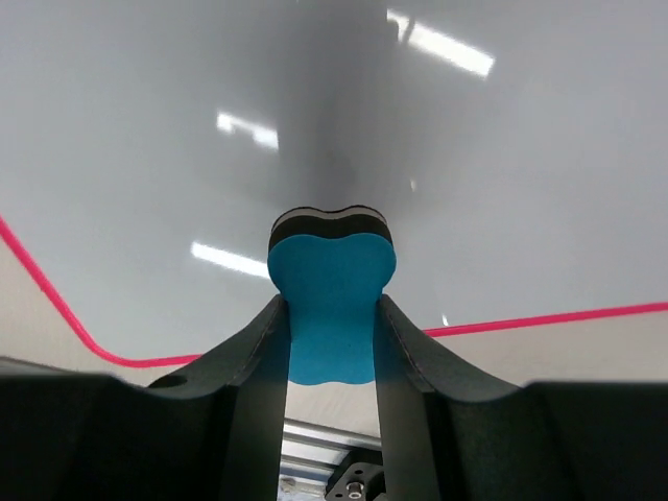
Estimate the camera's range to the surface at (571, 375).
Roughly 9.9 in from the viewpoint.
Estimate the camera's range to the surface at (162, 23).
Roughly 5.6 in from the viewpoint.
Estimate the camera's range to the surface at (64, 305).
Roughly 8.6 in from the viewpoint.
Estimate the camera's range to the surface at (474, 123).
Roughly 6.4 in from the viewpoint.
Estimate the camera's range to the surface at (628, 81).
Roughly 6.0 in from the viewpoint.
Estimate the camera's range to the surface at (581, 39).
Roughly 5.7 in from the viewpoint.
